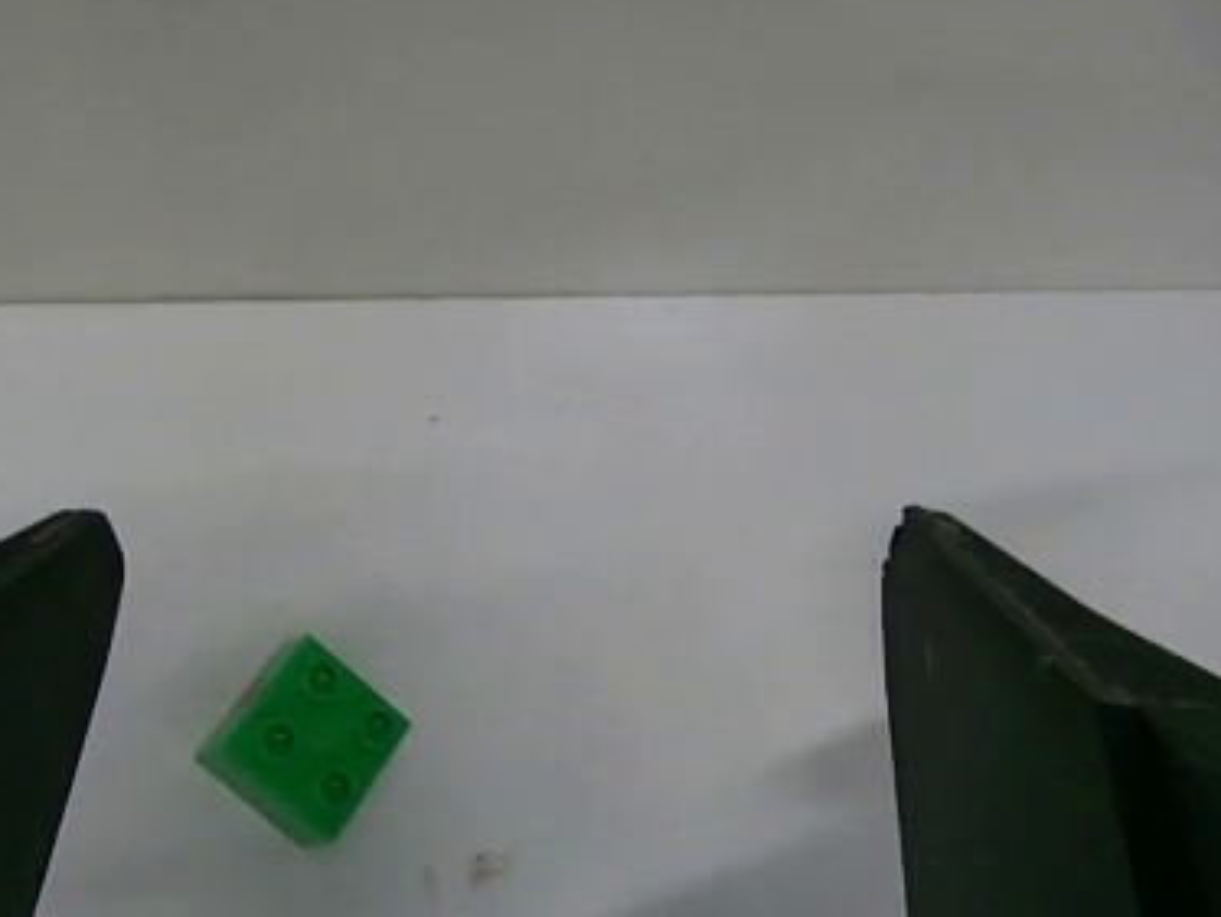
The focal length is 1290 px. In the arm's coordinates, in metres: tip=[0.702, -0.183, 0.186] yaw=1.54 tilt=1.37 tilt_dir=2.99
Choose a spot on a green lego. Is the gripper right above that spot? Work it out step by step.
Green lego: at (311, 735)
Going straight down, the gripper lands at: (111, 762)
Error right in the image ~ 0.038 m
Error up in the image ~ 0.006 m
Image right, in the arm's axes = (cos(yaw), sin(yaw)) = (cos(1.54), sin(1.54)) = (0.031, 1.000)
Image up, in the arm's axes = (-sin(yaw), cos(yaw)) = (-1.000, 0.031)
Move = error right * image right + error up * image up = 0.038 * (0.031, 1.000) + 0.006 * (-1.000, 0.031) = (-0.005, 0.038) m
Goal = tip + move = (0.702, -0.183) + (-0.005, 0.038) = (0.697, -0.145) m
Length of the move = sqrt((-0.005)**2 + 0.038**2) = 0.038 m
Lined up (within 0.02 m)? 0.038 >= 0.02, so no
